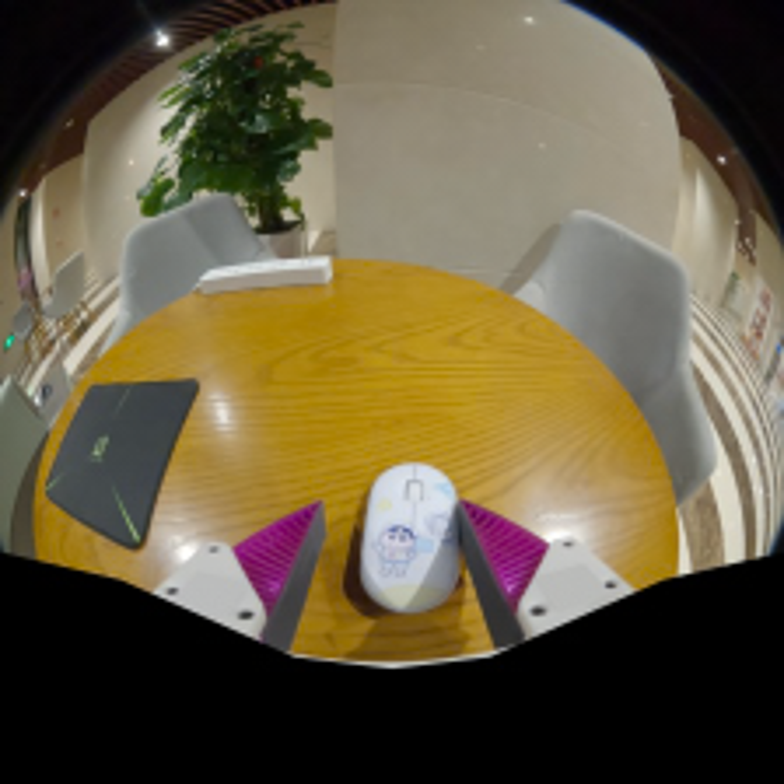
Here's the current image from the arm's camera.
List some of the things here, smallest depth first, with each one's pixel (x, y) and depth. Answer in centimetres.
- white rectangular box: [267, 271]; 43.0 cm
- grey chair: [166, 257]; 77.0 cm

